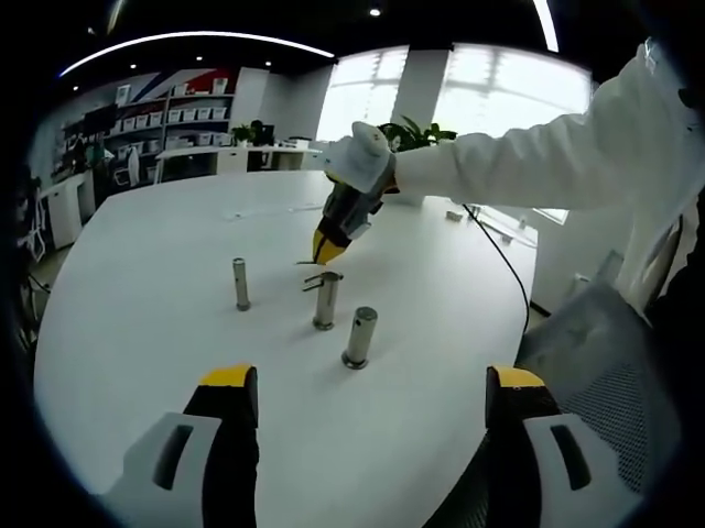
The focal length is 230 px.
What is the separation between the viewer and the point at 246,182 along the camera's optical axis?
775 millimetres

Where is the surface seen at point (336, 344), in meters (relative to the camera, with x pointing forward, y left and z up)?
(0.238, 0.033, -0.081)

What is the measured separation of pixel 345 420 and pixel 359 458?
37 millimetres

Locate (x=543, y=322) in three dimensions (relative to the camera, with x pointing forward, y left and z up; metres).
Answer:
(0.293, -0.287, -0.088)

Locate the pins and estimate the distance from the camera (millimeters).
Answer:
[358,336], 196 millimeters

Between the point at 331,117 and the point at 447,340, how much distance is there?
4397mm

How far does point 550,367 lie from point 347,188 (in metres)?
0.37

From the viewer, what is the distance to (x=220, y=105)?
10.832 feet

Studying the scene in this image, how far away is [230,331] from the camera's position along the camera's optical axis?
0.21 m

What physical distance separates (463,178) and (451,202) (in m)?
1.11

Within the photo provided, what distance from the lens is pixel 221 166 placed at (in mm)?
2208

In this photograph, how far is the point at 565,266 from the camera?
167.6cm

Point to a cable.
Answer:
(503, 256)

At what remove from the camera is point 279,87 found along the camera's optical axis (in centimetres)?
403.1

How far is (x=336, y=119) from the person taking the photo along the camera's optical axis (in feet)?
11.38

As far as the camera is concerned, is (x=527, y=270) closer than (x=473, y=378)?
No

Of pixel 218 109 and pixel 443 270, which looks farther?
pixel 218 109

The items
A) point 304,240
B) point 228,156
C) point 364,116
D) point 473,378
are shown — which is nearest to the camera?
point 473,378

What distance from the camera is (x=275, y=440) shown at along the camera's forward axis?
0.437 feet
